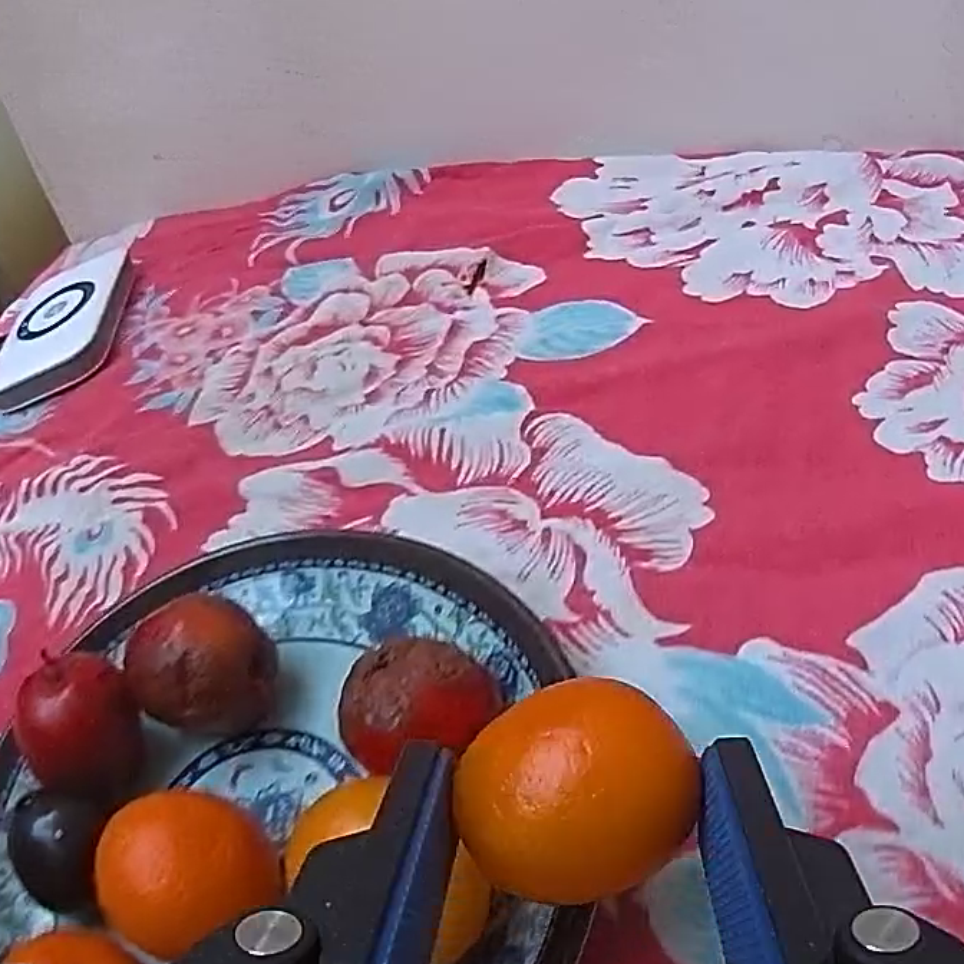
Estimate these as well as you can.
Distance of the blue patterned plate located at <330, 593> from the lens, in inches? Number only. 7.9
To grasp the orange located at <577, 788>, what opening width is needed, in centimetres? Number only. 3.3
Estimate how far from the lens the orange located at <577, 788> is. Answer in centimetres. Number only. 11.0
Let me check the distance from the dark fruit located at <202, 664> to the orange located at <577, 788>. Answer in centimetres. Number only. 9.4
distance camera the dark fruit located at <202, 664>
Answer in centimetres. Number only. 16.5
